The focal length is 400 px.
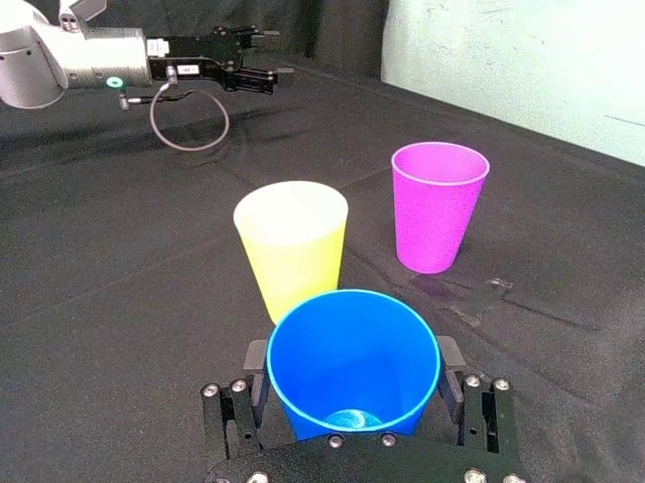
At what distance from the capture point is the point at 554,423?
0.205m

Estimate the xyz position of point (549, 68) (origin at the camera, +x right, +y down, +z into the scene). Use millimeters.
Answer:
(398, -320, 702)

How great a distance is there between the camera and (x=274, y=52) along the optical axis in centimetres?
87.8

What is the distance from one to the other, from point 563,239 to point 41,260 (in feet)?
1.415

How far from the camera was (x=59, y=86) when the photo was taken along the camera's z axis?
0.400 m

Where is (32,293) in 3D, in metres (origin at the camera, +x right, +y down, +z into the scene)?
(-0.220, 0.034, 0.294)

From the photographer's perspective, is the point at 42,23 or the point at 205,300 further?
the point at 42,23

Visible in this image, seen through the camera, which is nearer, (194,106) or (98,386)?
(98,386)

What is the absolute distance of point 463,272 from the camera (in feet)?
0.978

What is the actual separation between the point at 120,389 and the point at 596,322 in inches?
11.74

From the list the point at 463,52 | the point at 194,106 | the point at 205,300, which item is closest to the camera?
the point at 205,300

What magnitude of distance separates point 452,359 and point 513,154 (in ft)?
1.190

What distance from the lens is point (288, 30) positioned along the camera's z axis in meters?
0.874

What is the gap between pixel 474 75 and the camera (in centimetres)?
83.6

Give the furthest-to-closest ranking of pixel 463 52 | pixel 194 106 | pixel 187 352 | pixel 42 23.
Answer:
pixel 463 52 → pixel 194 106 → pixel 42 23 → pixel 187 352

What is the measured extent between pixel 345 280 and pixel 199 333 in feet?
0.357

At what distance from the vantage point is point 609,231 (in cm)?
33.1

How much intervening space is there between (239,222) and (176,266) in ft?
0.427

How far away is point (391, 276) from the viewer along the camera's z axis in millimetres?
297

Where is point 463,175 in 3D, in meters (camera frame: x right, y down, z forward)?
(0.099, -0.052, 0.286)

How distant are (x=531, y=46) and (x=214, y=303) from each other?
74.4 cm

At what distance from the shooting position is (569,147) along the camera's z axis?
0.458 meters
